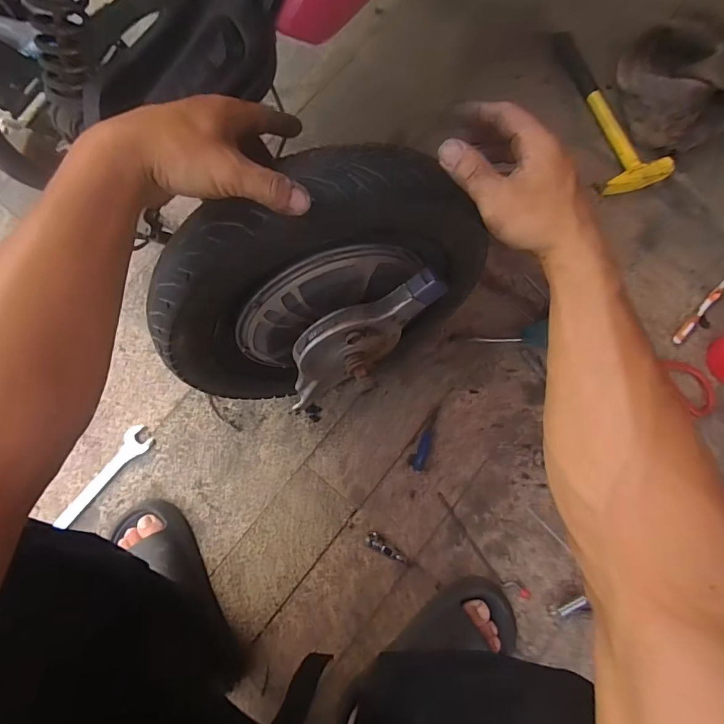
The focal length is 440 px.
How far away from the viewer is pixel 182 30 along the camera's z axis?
0.40 m

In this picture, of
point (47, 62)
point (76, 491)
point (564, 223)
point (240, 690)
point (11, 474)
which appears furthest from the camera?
point (76, 491)

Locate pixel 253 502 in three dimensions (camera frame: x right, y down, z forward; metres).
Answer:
(-0.153, 0.198, 0.621)

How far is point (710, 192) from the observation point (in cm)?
69.9

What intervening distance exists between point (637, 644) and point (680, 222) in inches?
26.82

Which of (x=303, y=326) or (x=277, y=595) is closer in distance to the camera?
(x=303, y=326)

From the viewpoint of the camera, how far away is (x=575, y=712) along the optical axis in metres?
0.26

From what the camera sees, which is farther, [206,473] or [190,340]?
[206,473]

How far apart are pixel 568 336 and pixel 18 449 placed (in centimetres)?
31.9

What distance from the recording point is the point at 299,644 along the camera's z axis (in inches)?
22.75

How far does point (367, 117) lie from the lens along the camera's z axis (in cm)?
78.1

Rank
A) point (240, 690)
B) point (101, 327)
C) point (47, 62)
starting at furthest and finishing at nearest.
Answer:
1. point (240, 690)
2. point (47, 62)
3. point (101, 327)

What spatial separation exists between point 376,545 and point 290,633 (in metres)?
0.16

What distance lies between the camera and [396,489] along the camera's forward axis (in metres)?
0.62

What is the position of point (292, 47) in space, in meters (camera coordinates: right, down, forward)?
(-0.124, -0.562, 0.788)

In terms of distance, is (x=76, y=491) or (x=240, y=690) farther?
(x=76, y=491)

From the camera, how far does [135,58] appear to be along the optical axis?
375 mm

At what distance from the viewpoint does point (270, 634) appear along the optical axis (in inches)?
22.89

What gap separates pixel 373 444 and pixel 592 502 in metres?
0.40

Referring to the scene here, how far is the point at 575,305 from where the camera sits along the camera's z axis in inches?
11.23

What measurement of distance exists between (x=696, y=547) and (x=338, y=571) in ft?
1.52

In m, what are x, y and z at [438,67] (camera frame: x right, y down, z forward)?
(0.139, -0.535, 0.799)

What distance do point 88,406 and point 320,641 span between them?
477 mm
